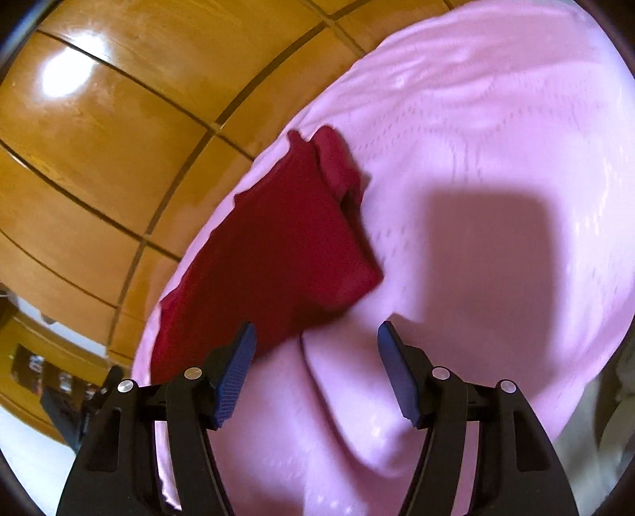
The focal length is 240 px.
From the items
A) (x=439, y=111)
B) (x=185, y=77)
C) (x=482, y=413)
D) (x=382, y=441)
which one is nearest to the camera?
(x=482, y=413)

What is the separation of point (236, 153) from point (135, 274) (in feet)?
1.750

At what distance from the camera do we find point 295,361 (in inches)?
6.82

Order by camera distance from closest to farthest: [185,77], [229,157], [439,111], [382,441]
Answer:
[382,441], [439,111], [185,77], [229,157]

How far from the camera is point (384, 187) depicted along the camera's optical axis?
0.604ft

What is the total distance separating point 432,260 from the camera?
0.135 m

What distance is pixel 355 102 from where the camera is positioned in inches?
11.66

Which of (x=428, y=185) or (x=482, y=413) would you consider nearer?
(x=482, y=413)

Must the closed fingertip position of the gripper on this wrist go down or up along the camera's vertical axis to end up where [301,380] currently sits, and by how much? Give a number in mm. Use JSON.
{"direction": "down", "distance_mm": 45}

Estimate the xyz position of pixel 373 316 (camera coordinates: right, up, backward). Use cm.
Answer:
(3.5, -3.1, -14.8)

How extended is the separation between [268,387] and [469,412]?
15.4 centimetres

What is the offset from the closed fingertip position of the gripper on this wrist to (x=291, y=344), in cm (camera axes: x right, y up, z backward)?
(-2.0, -2.4, -5.3)

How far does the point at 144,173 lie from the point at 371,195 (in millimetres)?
604

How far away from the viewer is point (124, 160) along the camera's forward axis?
441 mm

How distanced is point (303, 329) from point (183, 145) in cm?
55.9

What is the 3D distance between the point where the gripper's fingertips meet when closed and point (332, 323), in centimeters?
4.0

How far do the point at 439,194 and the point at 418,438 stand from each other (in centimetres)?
15.0

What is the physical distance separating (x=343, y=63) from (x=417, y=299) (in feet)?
2.001

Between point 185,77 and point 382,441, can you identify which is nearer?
point 382,441

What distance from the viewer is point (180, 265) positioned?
60.9 cm

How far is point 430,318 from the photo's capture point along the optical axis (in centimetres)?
12.3

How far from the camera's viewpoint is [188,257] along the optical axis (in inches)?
22.35

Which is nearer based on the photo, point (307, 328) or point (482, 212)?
point (482, 212)

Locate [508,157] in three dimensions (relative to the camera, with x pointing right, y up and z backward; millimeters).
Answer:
(129, 74, -114)

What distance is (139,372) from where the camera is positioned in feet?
1.939

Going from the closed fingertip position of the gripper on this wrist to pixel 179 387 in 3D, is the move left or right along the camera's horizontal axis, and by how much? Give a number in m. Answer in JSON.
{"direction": "left", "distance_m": 0.048}

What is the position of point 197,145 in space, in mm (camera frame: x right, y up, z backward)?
(-293, 299, -496)
